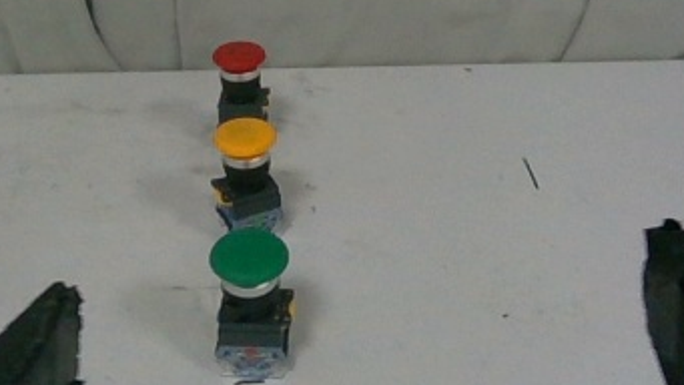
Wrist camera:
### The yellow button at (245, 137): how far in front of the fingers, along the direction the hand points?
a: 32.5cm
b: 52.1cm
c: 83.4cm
a

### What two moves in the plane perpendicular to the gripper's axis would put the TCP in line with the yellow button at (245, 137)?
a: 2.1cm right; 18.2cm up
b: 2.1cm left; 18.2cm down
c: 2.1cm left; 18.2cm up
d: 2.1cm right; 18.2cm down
b

